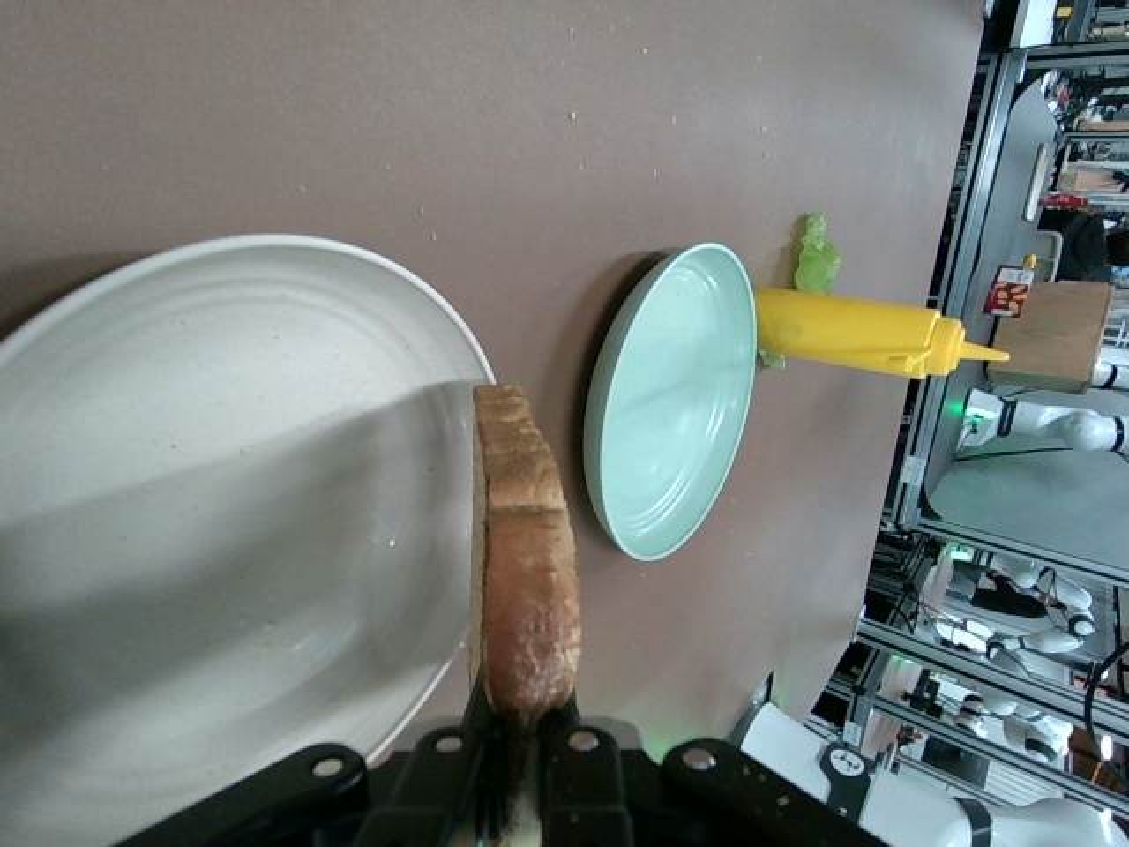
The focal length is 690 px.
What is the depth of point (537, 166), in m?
0.307
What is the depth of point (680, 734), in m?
0.653
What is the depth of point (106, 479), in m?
0.178
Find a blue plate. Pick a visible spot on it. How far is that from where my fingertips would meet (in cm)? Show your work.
Where the fingertips would meet: at (527, 689), depth: about 16.4 cm
Blue plate: at (676, 366), depth: about 45.2 cm
Forward = object depth - fingertip depth = 45.2 - 16.4 = 28.8 cm
Right of the fingertips: about 8.0 cm
Down from the fingertips: about -10.5 cm
Total distance = sqrt(forward^2 + right^2 + down^2) = sqrt(28.8^2 + 8.0^2 + (-10.5)^2) = 31.7 cm
